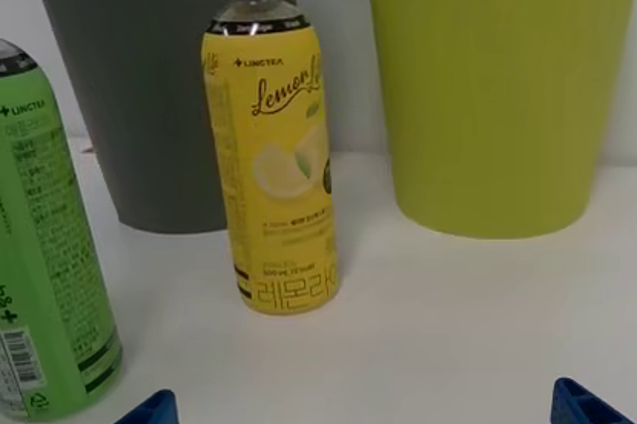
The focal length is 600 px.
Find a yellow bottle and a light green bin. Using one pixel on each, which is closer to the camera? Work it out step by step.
Yellow bottle: pixel (261, 69), depth ≈ 29.8 cm
Light green bin: pixel (499, 43), depth ≈ 37.5 cm
Comparison: 29.8 < 37.5
Closer: yellow bottle
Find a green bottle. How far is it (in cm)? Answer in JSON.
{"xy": [57, 326], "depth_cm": 27.2}
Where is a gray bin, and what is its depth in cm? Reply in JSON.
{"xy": [129, 16], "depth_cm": 38.7}
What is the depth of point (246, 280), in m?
0.361
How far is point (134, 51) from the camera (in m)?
0.400
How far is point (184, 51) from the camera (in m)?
0.402
